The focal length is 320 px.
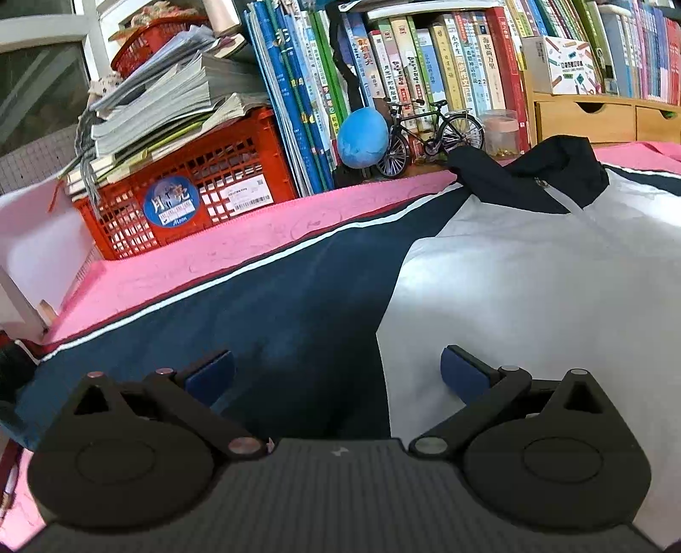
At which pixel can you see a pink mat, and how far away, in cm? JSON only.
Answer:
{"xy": [256, 238], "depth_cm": 34.5}

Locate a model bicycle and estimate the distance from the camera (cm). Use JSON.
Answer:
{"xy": [430, 136], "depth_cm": 39.0}

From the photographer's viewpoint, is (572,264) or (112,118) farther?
(112,118)

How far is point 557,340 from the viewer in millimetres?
124

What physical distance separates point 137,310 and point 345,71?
36.9 cm

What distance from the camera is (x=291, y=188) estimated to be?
1.293 feet

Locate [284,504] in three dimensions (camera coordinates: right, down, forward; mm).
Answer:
(-9, 38, 43)

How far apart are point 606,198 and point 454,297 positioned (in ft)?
0.65

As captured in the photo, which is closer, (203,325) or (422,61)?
(203,325)

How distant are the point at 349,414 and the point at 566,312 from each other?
121 mm

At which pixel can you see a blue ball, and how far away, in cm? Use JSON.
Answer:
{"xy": [362, 136], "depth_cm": 35.0}

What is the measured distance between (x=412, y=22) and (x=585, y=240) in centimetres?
35.6

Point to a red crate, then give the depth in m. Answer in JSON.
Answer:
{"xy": [183, 192], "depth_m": 0.395}

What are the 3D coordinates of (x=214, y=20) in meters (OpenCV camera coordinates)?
(-0.159, -0.327, 0.284)

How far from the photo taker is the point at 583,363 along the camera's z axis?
0.11 meters

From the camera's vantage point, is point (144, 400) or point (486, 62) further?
point (486, 62)

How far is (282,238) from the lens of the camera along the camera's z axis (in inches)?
12.98

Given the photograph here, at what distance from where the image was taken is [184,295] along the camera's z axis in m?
0.27

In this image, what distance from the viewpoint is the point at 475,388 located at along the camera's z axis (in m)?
0.10

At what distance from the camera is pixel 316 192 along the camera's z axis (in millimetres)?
410

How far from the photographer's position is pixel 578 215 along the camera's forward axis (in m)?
0.21
